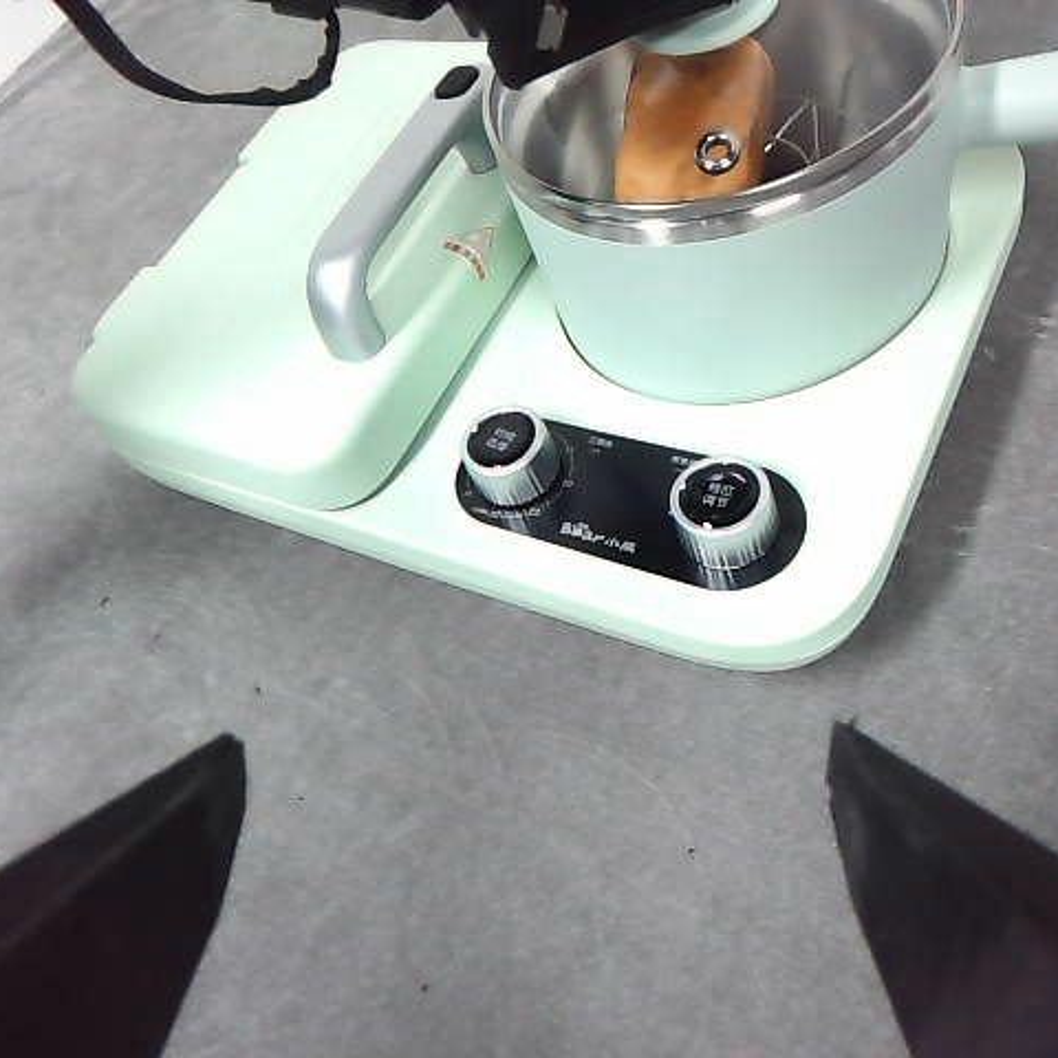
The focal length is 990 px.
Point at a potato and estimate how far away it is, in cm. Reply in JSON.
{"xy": [693, 115], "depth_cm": 32.8}
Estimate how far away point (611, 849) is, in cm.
34.5
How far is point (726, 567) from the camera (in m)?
0.325
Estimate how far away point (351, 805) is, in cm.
38.4
